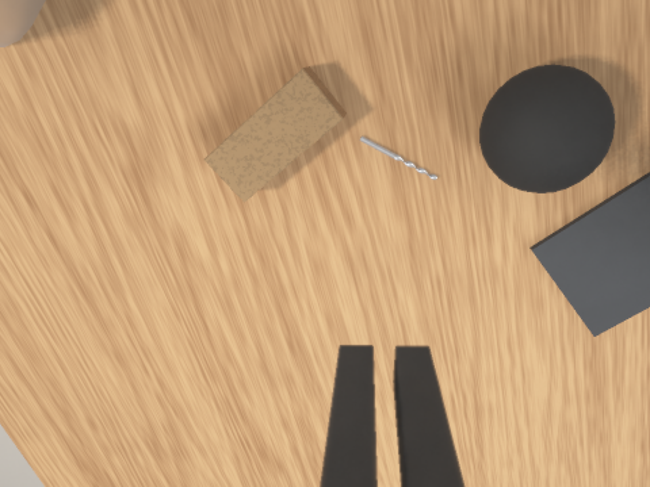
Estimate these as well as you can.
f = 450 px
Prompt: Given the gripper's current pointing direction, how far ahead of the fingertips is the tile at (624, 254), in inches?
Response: Around 7.3 in.

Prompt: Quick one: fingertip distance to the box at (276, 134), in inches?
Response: Around 7.5 in.

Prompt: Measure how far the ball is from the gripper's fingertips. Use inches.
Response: Around 6.4 in.

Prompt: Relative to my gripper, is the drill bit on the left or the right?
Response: Right.

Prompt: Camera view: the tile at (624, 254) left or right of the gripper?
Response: Right.

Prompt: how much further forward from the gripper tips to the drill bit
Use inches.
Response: Around 7.9 in.

